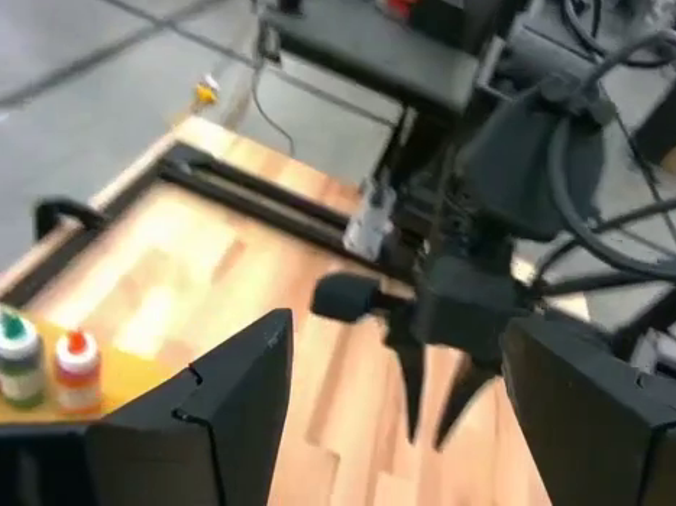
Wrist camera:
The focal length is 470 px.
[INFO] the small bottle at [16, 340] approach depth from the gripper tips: 0.218 metres.
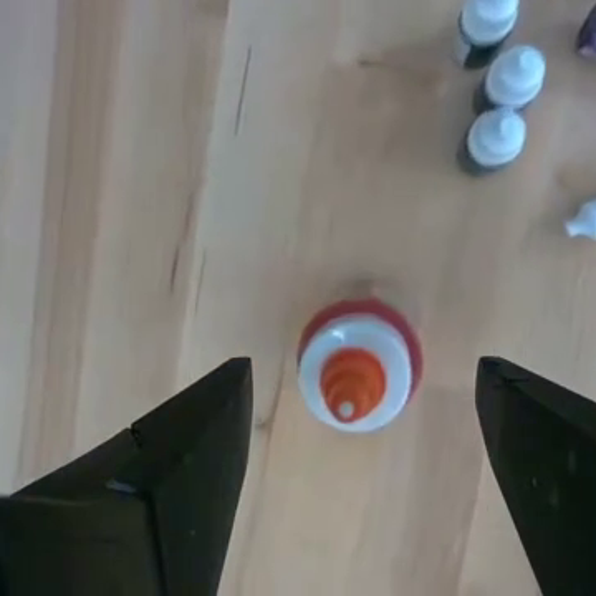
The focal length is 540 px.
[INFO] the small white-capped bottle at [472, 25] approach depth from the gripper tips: 0.101 metres.
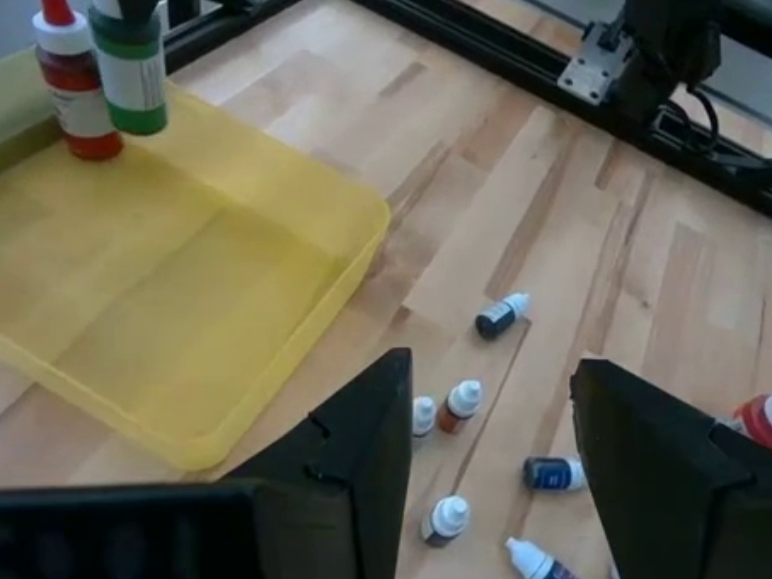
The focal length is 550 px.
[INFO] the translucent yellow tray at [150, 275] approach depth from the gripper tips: 0.230 metres.
